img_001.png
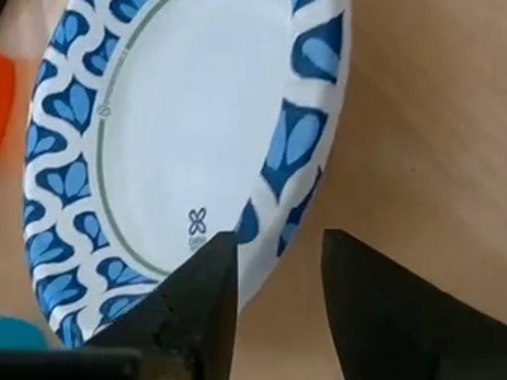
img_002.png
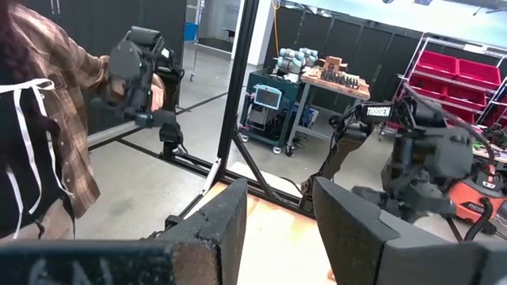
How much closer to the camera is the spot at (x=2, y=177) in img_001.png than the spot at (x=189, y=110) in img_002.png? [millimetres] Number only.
3236
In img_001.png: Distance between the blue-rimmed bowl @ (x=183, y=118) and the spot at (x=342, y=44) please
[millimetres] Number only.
105
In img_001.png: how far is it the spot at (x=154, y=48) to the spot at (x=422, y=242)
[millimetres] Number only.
144
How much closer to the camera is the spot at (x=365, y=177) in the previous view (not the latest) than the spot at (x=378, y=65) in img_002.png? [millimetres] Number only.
3907
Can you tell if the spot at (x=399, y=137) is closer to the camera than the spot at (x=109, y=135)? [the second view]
Yes.
